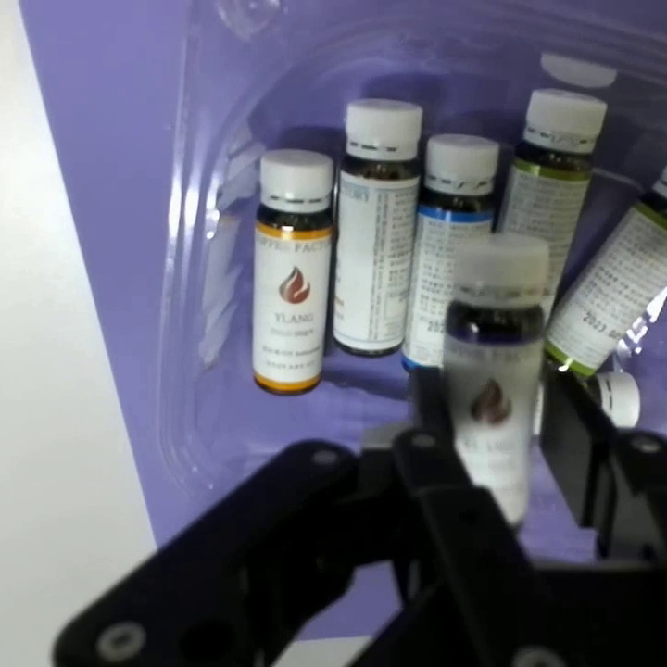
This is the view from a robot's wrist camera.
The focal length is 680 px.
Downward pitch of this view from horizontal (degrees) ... 62
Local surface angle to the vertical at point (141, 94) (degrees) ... 89
